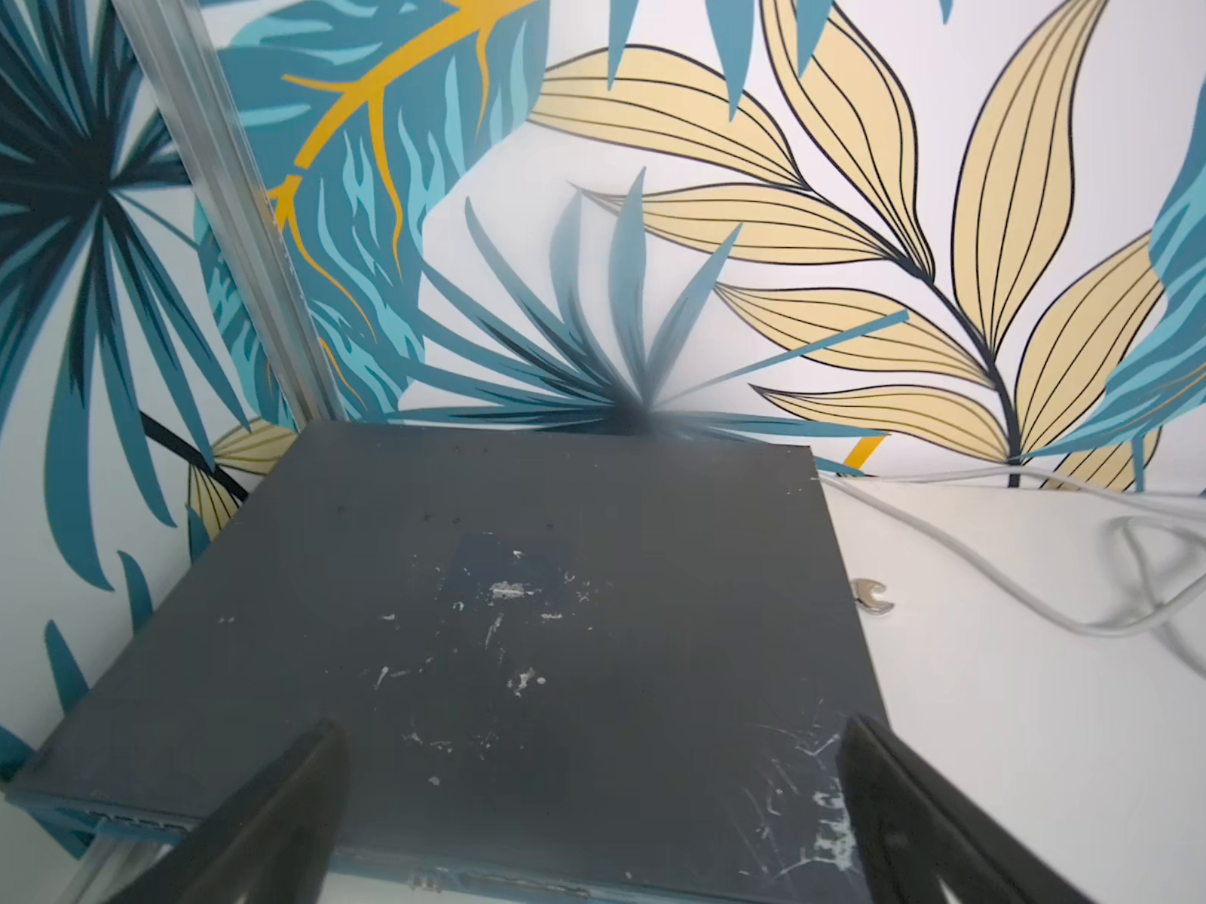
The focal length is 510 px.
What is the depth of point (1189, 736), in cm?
29.4
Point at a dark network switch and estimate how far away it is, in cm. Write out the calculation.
Pixel: (497, 626)
Opposite edges: (125, 649), (876, 680)
Span in the image = sqrt((876 - 125)^2 + (680 - 649)^2) = 752 px
True span: about 43.3 cm
Distance from the camera = focal length * true span / span in the image = 510 * 43.3 / 752 = 29.4 cm
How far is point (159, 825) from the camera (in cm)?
24.9
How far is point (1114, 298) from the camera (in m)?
0.384
